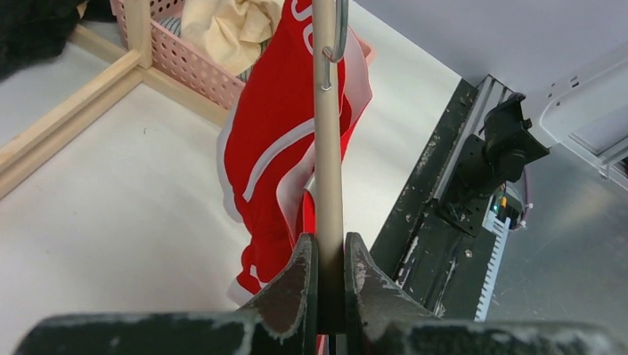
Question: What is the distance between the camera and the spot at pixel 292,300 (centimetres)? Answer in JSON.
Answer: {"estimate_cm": 8.5}

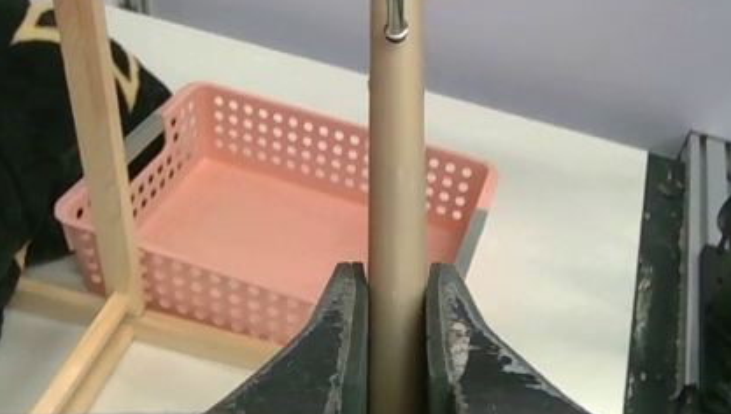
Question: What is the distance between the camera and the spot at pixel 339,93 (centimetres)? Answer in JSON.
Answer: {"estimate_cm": 86.6}

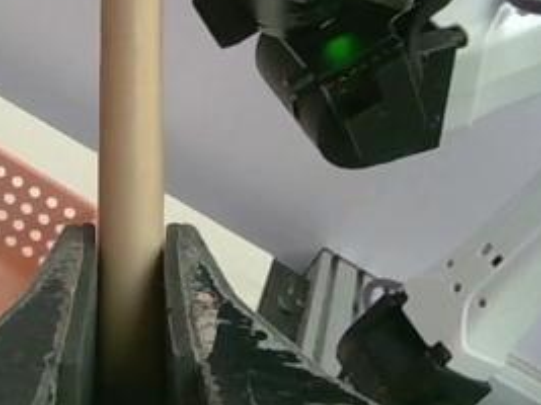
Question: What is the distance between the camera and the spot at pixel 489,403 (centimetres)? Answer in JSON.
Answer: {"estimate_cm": 85.7}

